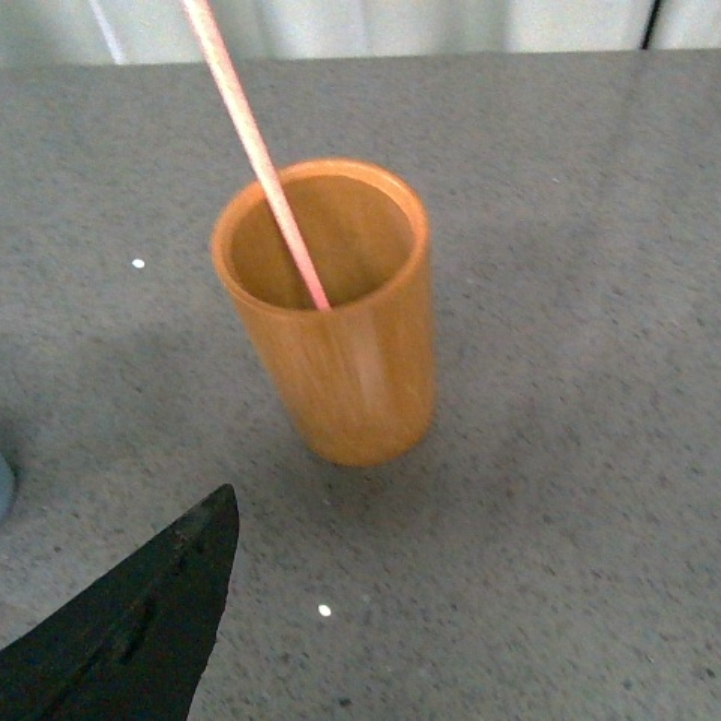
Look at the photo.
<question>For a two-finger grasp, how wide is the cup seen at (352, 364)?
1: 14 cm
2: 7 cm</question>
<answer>2: 7 cm</answer>
